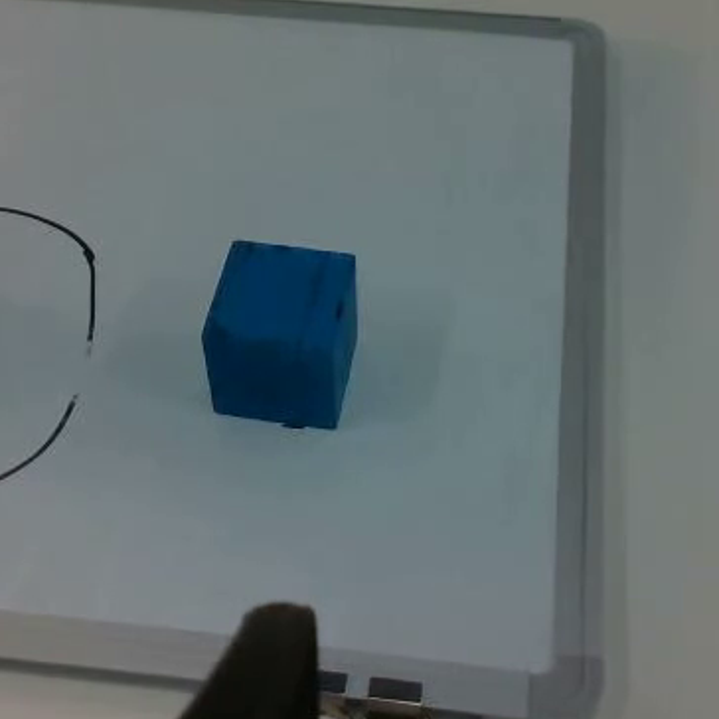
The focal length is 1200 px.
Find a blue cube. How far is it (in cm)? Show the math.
Position in the image: (281, 324)
Opposite edges: (268, 420), (291, 247)
Size in pixels = sqrt((291 - 268)^2 + (420 - 247)^2) = 175 px
Real size: about 6.7 cm
Distance from the camera = focal length * real size / size in pixels = 1200 * 6.7 / 175 = 45.9 cm
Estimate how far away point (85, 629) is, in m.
0.413
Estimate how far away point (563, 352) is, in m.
0.492
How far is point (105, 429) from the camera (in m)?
0.467
